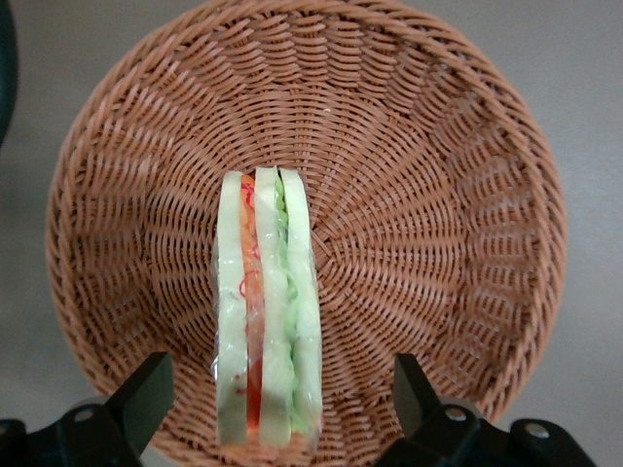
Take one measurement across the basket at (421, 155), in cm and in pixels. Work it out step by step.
Physical span ≈ 29.0 cm
Edges: (47, 233), (565, 233)
Span in the image = 565 − 47 = 518 px
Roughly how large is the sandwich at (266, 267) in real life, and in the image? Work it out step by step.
Physical span ≈ 14.6 cm
Edges: (265, 167), (269, 445)
Span in the image = √((269 − 265)² + (445 − 167)²) = 278 px
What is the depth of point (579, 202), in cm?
25.7
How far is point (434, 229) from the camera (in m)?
0.24
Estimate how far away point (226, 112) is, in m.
0.25
